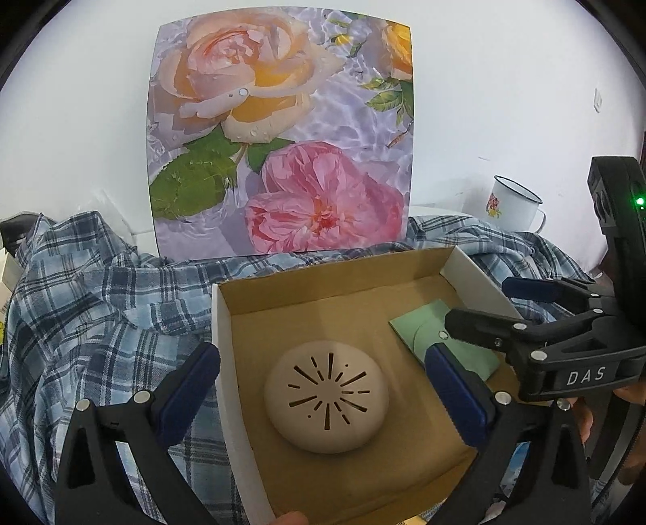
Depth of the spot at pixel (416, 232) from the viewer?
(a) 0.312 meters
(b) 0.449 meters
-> (a)
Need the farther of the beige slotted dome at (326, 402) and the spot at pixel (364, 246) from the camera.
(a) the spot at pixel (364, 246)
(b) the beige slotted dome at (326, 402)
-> (a)
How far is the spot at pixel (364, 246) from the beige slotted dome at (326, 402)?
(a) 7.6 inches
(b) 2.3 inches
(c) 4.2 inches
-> (a)
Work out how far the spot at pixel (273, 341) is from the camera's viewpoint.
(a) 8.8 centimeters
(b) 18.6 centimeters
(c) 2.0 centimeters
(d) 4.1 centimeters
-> (b)
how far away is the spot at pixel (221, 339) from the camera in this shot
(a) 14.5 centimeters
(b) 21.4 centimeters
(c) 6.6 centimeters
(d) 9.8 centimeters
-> (a)
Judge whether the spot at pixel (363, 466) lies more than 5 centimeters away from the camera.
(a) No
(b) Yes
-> (b)
